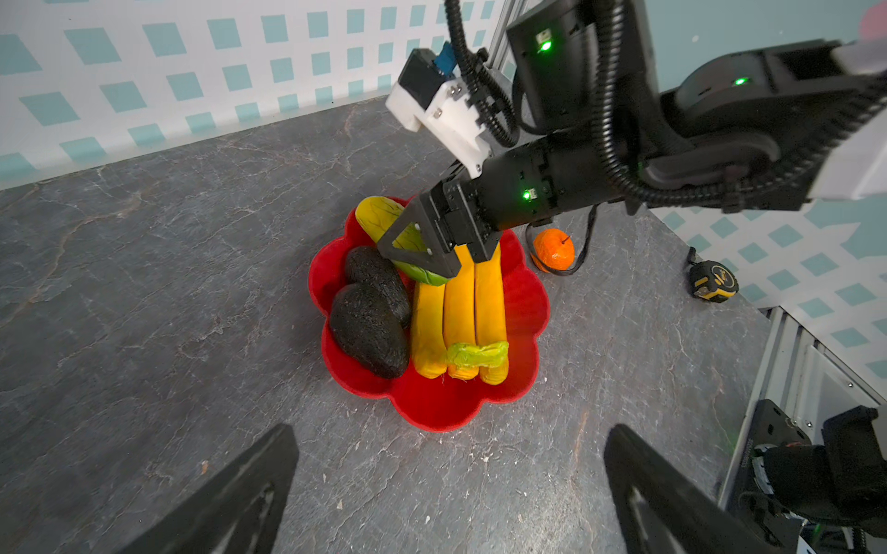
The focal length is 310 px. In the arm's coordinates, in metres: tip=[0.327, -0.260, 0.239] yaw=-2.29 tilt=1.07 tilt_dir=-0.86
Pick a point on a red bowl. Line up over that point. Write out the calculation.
Red bowl: pixel (439, 405)
Going straight down, the gripper lands at: (381, 474)
Gap right in the picture: about 0.044 m
Gap up in the picture: about 0.050 m
Picture right, in the arm's axes = (cos(yaw), sin(yaw)) = (cos(-2.29), sin(-2.29)) = (-0.659, -0.752)
Picture up, in the arm's axes = (-sin(yaw), cos(yaw)) = (0.752, -0.659)
Move = gap right * picture right + gap up * picture up = 0.044 * (-0.659, -0.752) + 0.050 * (0.752, -0.659) = (0.009, -0.066) m
New position = tip + move = (0.327, -0.260) + (0.009, -0.066) = (0.336, -0.326) m
Distance to move = sqrt(0.009^2 + (-0.066)^2) = 0.067 m
Lined up before moving (within 0.02 m)? 0.067 >= 0.02, so no
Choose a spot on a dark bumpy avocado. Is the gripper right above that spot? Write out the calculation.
Dark bumpy avocado: pixel (367, 333)
Going straight down, the gripper lands at: (381, 474)
Gap right in the picture: about -0.027 m
Gap up in the picture: about 0.095 m
Picture right, in the arm's axes = (cos(yaw), sin(yaw)) = (cos(-2.29), sin(-2.29)) = (-0.659, -0.752)
Picture up, in the arm's axes = (-sin(yaw), cos(yaw)) = (0.752, -0.659)
Move = gap right * picture right + gap up * picture up = -0.027 * (-0.659, -0.752) + 0.095 * (0.752, -0.659) = (0.089, -0.042) m
New position = tip + move = (0.327, -0.260) + (0.089, -0.042) = (0.416, -0.302) m
Distance to move = sqrt(0.089^2 + (-0.042)^2) = 0.098 m
Lined up (within 0.02 m)? 0.098 >= 0.02, so no
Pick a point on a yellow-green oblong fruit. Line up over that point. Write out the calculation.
Yellow-green oblong fruit: pixel (377, 212)
Going straight down, the gripper lands at: (381, 474)
Gap right in the picture: about -0.035 m
Gap up in the picture: about 0.226 m
Picture right, in the arm's axes = (cos(yaw), sin(yaw)) = (cos(-2.29), sin(-2.29)) = (-0.659, -0.752)
Picture up, in the arm's axes = (-sin(yaw), cos(yaw)) = (0.752, -0.659)
Move = gap right * picture right + gap up * picture up = -0.035 * (-0.659, -0.752) + 0.226 * (0.752, -0.659) = (0.193, -0.123) m
New position = tip + move = (0.327, -0.260) + (0.193, -0.123) = (0.520, -0.383) m
Distance to move = sqrt(0.193^2 + (-0.123)^2) = 0.229 m
Lined up before moving (within 0.02 m)? 0.229 >= 0.02, so no
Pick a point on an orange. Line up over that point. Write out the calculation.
Orange: pixel (552, 245)
Going straight down, the gripper lands at: (381, 474)
Gap right in the picture: about 0.197 m
Gap up in the picture: about 0.244 m
Picture right, in the arm's axes = (cos(yaw), sin(yaw)) = (cos(-2.29), sin(-2.29)) = (-0.659, -0.752)
Picture up, in the arm's axes = (-sin(yaw), cos(yaw)) = (0.752, -0.659)
Move = gap right * picture right + gap up * picture up = 0.197 * (-0.659, -0.752) + 0.244 * (0.752, -0.659) = (0.054, -0.309) m
New position = tip + move = (0.327, -0.260) + (0.054, -0.309) = (0.381, -0.569) m
Distance to move = sqrt(0.054^2 + (-0.309)^2) = 0.314 m
Lined up before moving (within 0.02 m)? 0.314 >= 0.02, so no
